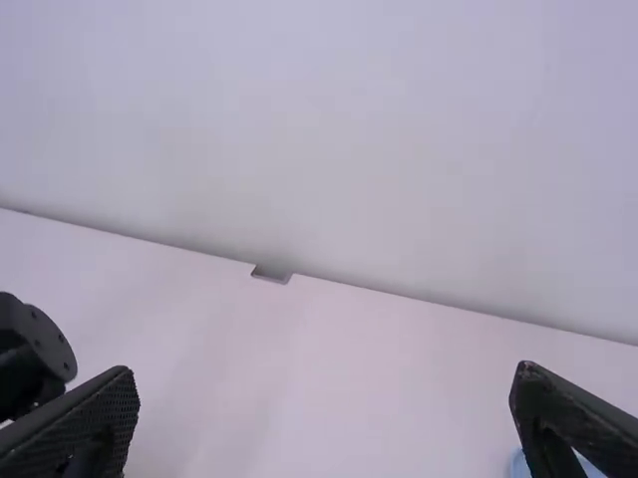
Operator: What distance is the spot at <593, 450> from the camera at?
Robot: 6.7 cm.
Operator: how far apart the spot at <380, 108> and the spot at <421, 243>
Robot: 20.6 cm.
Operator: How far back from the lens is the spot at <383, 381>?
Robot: 48.5 cm.
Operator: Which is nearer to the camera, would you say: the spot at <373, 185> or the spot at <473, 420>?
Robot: The spot at <473, 420>.
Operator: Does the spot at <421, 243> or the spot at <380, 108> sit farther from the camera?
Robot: The spot at <421, 243>.
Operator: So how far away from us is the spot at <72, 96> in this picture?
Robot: 61.0 cm.
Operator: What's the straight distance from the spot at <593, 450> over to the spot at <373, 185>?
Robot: 49.7 cm.
